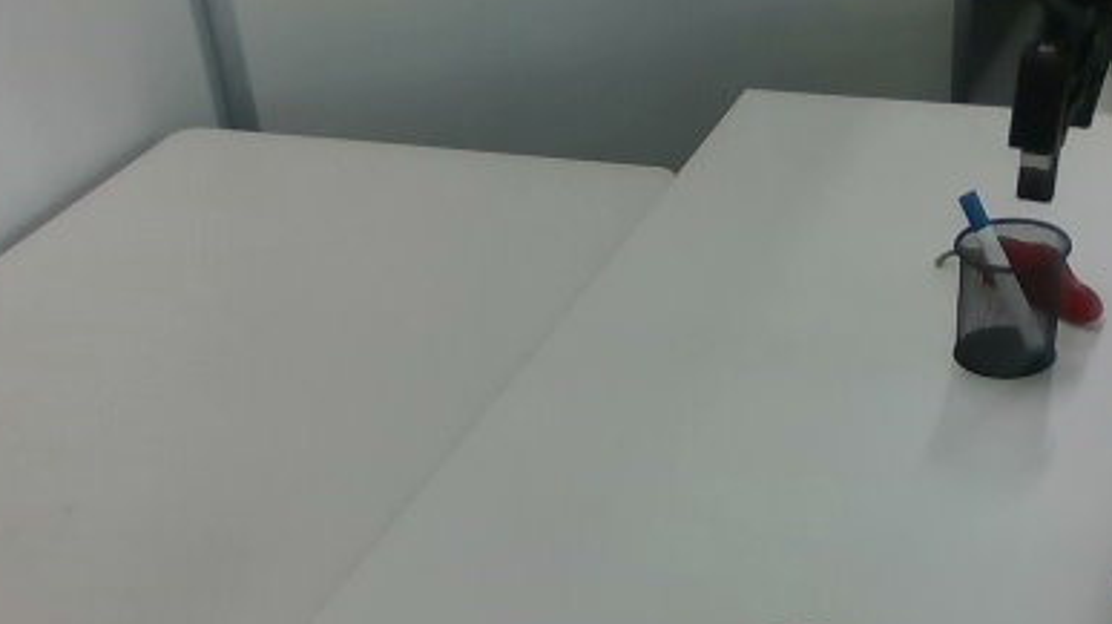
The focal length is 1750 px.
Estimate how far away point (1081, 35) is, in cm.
98.2
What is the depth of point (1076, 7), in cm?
96.1
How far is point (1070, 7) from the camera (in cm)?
96.1
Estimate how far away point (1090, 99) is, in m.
1.078
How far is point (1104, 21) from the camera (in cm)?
100.5
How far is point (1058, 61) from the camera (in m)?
0.952
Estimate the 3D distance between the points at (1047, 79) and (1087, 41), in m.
0.050
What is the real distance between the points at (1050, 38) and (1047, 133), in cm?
5.1
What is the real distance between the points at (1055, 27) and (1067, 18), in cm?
0.8
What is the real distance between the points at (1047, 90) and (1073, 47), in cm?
3.3
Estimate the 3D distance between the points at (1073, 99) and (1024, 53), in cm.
5.1
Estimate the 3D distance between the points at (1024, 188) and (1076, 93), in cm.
6.1
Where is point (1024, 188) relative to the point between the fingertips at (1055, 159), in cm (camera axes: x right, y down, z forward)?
-2.8, 2.7, -4.3
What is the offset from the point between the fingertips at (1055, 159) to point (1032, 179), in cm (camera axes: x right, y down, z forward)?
-2.5, 2.3, -4.9
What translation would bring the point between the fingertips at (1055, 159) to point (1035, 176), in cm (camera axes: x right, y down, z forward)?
-2.3, 2.2, -5.1
